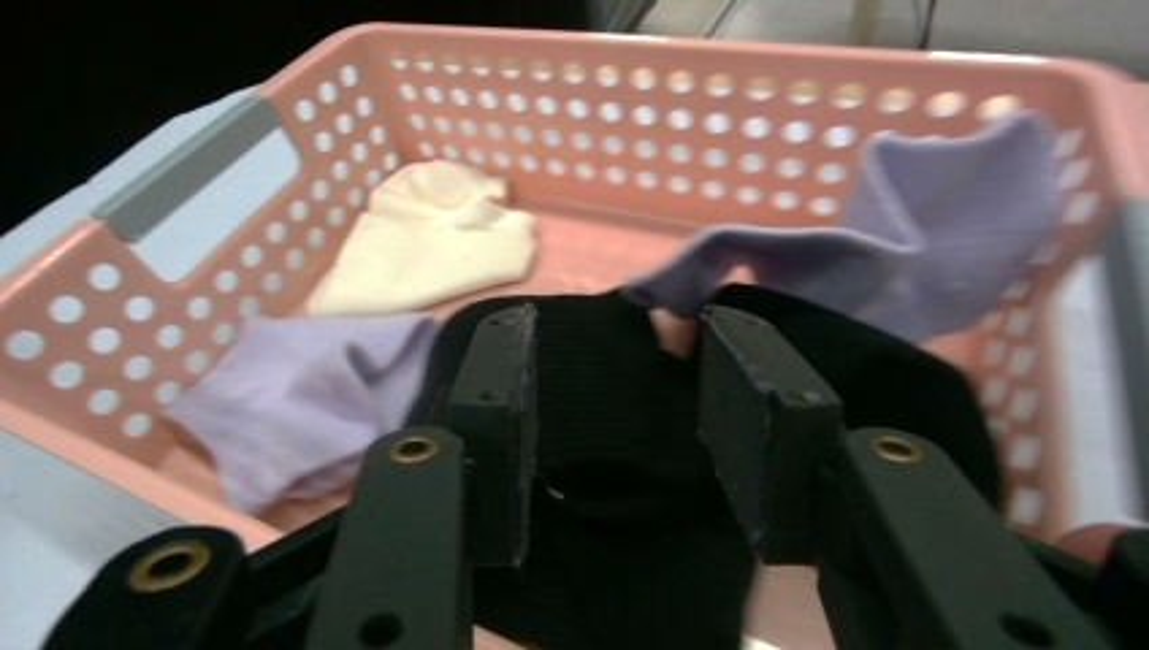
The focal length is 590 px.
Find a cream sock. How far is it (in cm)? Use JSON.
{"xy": [424, 245], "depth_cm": 26.6}
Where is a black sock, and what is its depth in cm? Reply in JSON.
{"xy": [611, 543], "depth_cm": 14.4}
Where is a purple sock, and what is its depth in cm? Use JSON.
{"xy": [879, 236], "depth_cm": 15.5}
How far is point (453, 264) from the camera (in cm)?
26.0
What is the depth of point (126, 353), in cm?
20.5
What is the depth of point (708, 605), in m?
0.145
